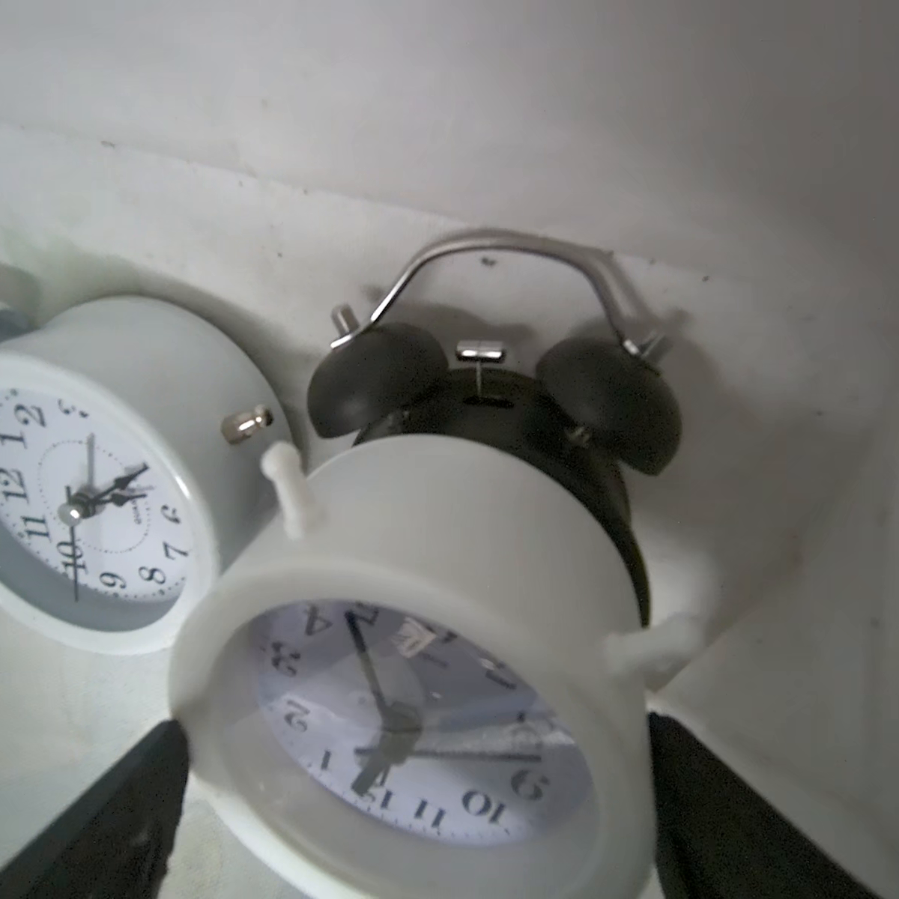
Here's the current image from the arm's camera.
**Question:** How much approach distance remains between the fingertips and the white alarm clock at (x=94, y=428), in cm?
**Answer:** 5 centimeters

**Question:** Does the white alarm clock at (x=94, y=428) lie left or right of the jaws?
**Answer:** left

